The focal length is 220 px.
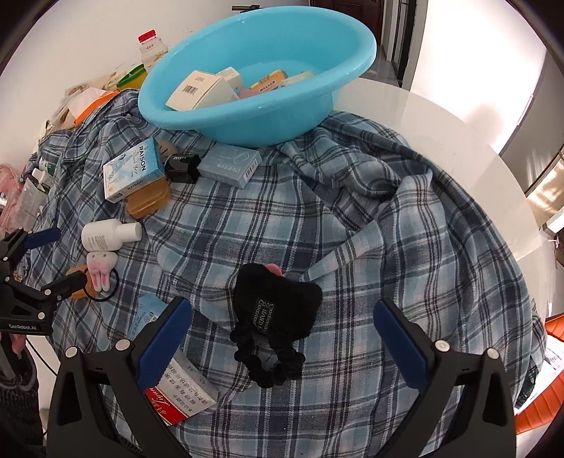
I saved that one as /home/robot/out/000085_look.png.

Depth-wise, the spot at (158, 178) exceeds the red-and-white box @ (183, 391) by 0.11 metres.
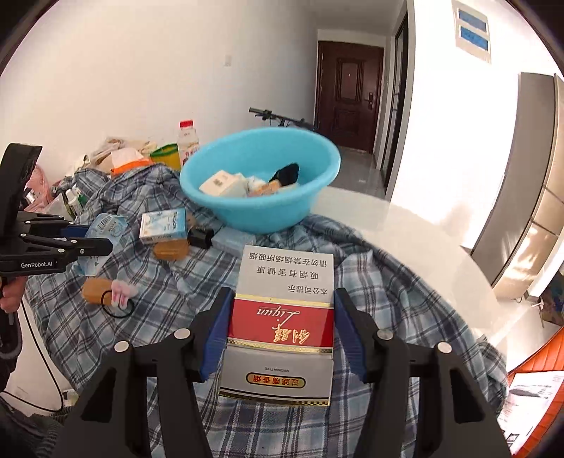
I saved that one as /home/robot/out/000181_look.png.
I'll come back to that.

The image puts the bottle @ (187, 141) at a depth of 0.53 metres.
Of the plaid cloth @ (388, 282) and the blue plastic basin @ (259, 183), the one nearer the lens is the plaid cloth.
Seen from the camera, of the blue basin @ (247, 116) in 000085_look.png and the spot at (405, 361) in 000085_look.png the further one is the blue basin @ (247, 116) in 000085_look.png.
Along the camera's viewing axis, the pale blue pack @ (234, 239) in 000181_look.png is 0.36 metres out.
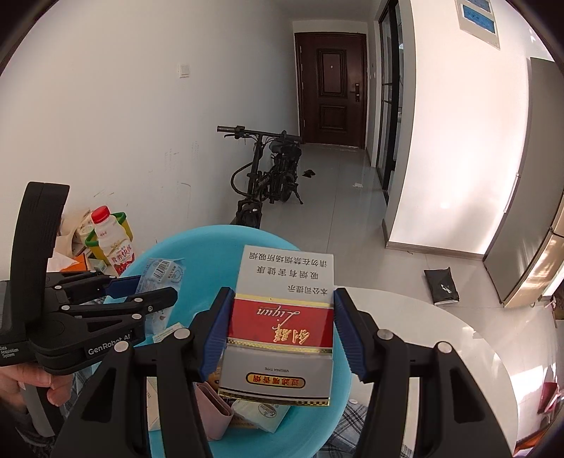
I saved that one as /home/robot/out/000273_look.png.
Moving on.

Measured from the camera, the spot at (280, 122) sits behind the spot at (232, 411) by 2.47 metres.
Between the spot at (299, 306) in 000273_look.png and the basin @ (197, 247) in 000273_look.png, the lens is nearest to the spot at (299, 306) in 000273_look.png.
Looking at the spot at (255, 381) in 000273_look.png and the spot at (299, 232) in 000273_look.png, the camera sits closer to the spot at (255, 381) in 000273_look.png.
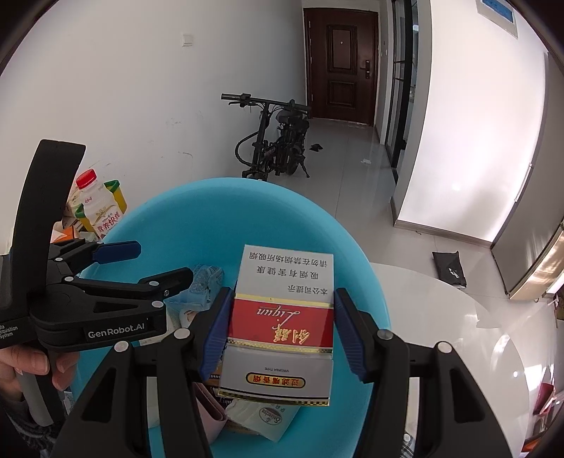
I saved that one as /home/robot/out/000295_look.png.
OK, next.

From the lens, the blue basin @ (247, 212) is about 0.21 metres away.
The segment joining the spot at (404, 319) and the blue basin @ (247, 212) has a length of 0.25 metres.
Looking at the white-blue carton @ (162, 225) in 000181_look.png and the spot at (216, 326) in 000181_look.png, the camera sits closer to the spot at (216, 326) in 000181_look.png.
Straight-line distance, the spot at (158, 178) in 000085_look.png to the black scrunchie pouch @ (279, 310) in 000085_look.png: 0.22 metres.
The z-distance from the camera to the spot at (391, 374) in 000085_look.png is 0.14 metres.
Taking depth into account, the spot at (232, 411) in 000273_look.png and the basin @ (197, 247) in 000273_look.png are 0.21 metres apart.
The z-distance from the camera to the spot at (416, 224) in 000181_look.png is 0.46 metres.
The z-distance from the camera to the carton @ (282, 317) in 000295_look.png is 0.10 metres.
